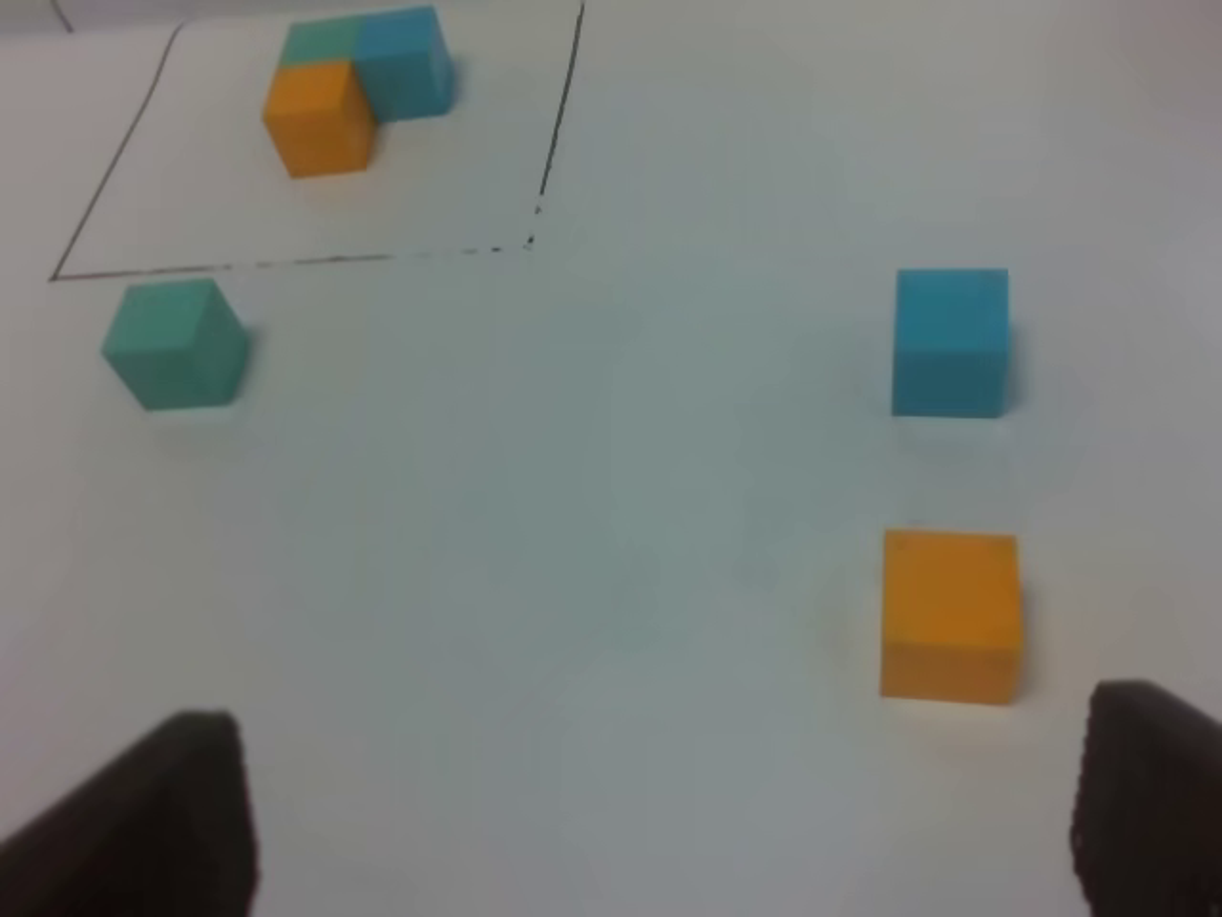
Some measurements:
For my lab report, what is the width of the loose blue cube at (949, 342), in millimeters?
Around 39 millimeters across.
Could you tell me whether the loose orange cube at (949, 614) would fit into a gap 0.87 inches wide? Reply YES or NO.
NO
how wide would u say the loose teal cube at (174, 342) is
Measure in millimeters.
60 millimeters or so.
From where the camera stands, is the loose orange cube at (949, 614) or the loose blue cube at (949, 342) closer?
Going with the loose orange cube.
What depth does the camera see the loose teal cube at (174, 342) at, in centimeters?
Estimated at 47 centimeters.
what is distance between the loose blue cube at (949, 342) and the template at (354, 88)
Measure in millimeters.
Just about 328 millimeters.
